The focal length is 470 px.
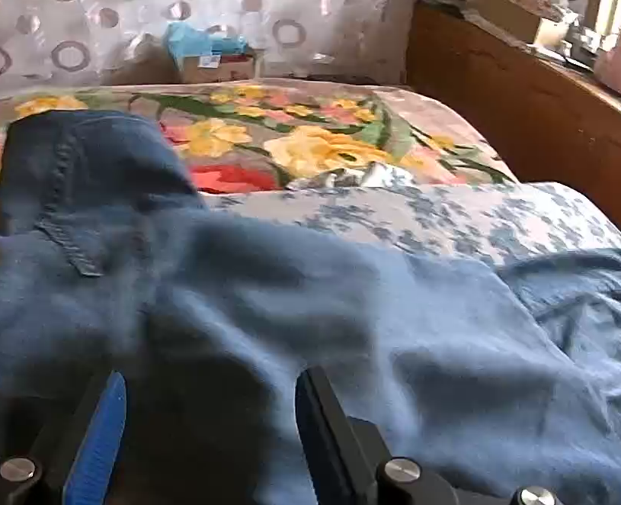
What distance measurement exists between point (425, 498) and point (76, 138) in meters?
0.294

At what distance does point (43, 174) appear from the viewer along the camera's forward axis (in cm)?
26.8

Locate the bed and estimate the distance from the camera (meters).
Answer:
(489,220), 0.424 meters

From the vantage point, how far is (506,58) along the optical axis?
59.73 inches

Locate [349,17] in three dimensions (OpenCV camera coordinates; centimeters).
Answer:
(20.0, -96.4, 178.8)

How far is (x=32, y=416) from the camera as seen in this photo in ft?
0.489

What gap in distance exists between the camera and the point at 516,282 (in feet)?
1.092

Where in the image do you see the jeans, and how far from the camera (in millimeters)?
(299, 334), 164 millimeters

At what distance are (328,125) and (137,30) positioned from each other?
958 millimetres

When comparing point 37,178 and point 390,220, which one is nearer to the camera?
point 37,178

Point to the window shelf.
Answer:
(598, 91)

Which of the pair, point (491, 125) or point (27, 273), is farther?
point (491, 125)

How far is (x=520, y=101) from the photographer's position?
150.9cm

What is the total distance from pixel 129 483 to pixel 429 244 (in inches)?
11.45

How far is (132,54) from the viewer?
1596mm

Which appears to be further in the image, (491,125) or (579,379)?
(491,125)

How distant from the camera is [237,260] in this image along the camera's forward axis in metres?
0.176

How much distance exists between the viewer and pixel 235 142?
951 millimetres

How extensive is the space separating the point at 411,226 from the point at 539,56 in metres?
1.405

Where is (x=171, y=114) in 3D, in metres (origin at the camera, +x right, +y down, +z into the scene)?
(-0.308, -0.321, 1.020)
